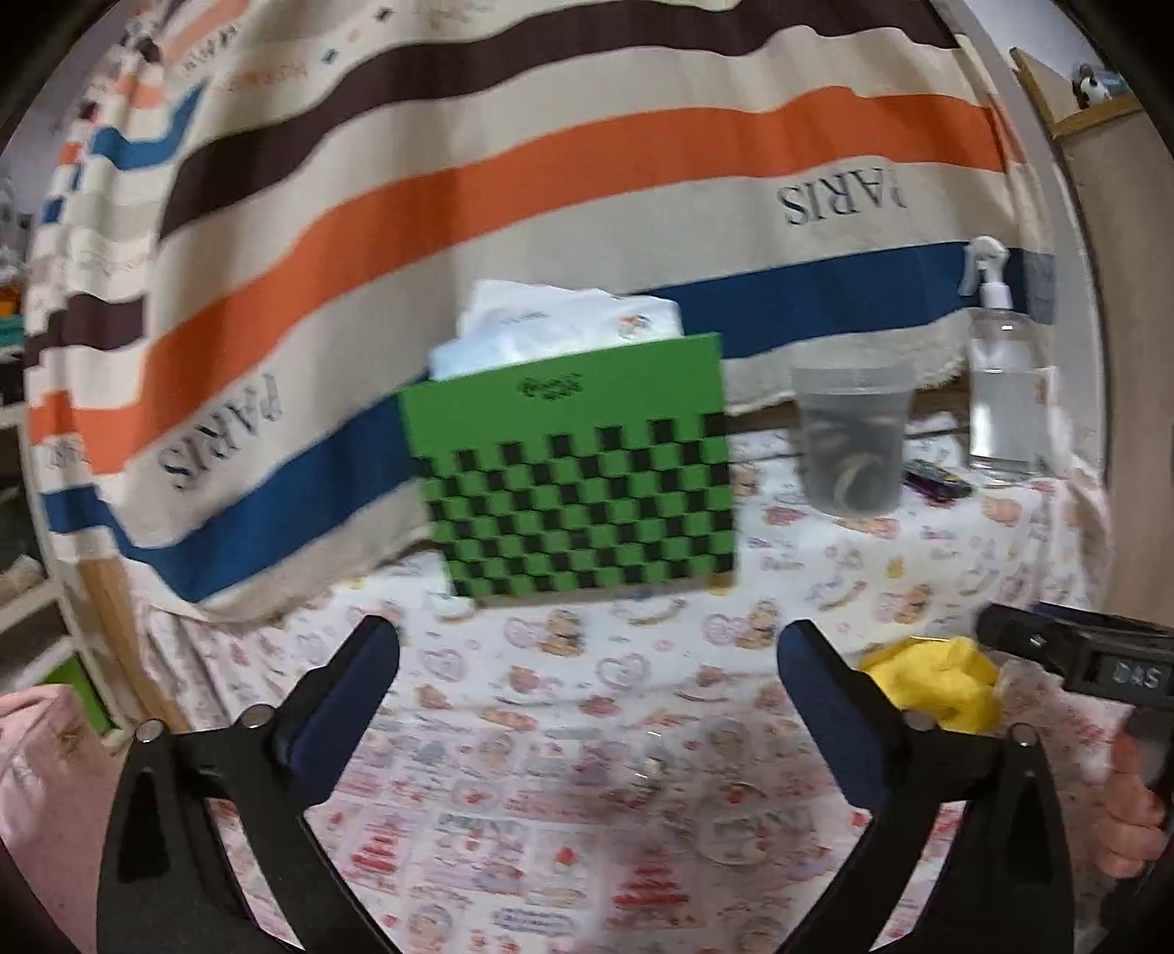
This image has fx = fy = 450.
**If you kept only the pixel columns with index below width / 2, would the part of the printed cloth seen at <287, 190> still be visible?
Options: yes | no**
yes

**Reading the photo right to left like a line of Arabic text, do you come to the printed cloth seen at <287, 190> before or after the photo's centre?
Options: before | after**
after

